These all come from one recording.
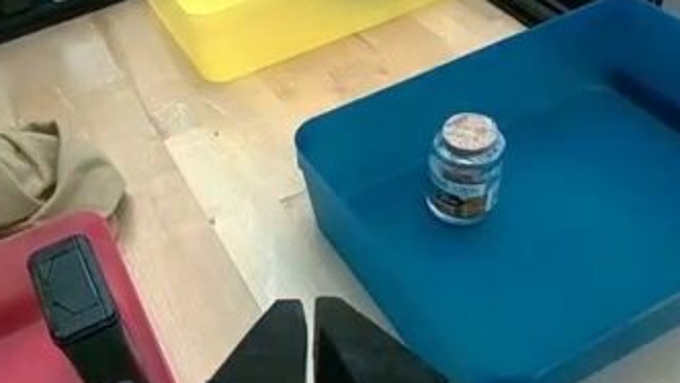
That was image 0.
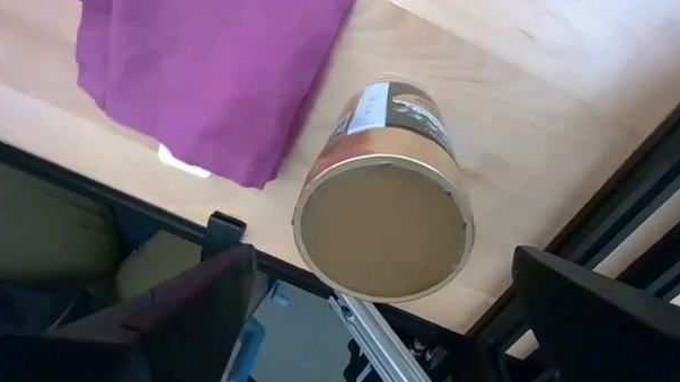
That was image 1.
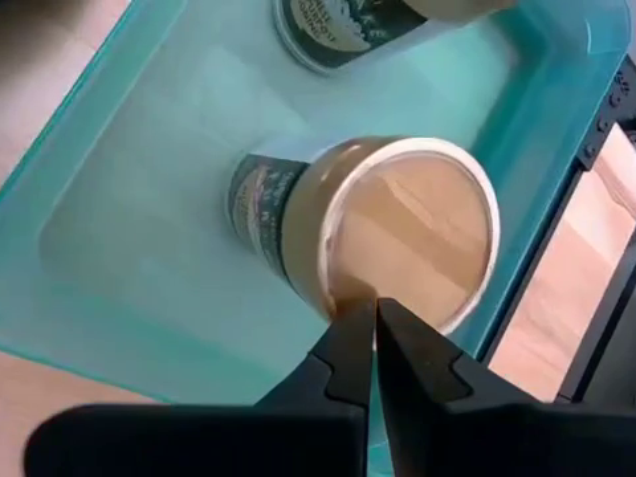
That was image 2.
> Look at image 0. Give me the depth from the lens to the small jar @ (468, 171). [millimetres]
382 millimeters.
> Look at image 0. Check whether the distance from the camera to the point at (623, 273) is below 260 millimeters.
No.
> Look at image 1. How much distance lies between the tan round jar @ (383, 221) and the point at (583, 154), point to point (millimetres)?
158 millimeters.
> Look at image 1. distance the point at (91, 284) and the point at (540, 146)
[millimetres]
653 millimeters.
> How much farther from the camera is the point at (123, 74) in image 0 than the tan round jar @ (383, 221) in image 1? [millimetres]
413 millimeters.
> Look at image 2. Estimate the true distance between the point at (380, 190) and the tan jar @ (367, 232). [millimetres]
11 millimeters.
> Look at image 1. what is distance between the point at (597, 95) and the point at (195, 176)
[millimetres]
246 millimeters.
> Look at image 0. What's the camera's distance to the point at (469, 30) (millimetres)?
554 millimeters.
